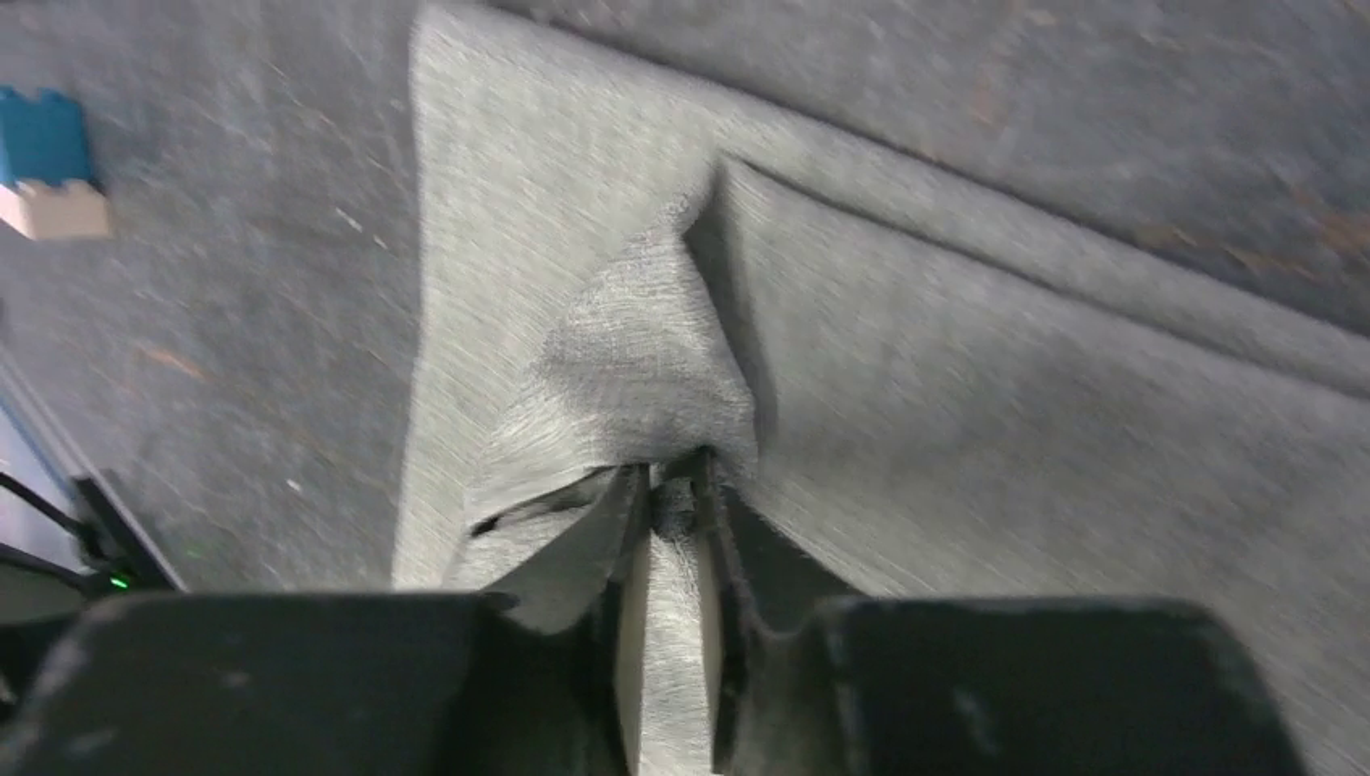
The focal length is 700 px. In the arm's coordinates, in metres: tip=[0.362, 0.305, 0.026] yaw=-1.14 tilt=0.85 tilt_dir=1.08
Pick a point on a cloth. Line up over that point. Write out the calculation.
Cloth: pixel (647, 356)
Going straight down, the gripper lands at: (712, 449)
Gap right in the picture ≈ -0.007 m
Gap up in the picture ≈ 0.024 m
Picture right, in the arm's axes = (cos(yaw), sin(yaw)) = (cos(-1.14), sin(-1.14)) = (0.418, -0.909)
Picture up, in the arm's axes = (-sin(yaw), cos(yaw)) = (0.909, 0.418)
Move = gap right × picture right + gap up × picture up = -0.007 × (0.418, -0.909) + 0.024 × (0.909, 0.418) = (0.019, 0.016) m
Target = tip + move = (0.362, 0.305) + (0.019, 0.016) = (0.381, 0.321) m
Distance to move = √(0.019² + 0.016²) = 0.025 m
Lined up already (within 0.02 m)? 0.025 ≥ 0.02, so no
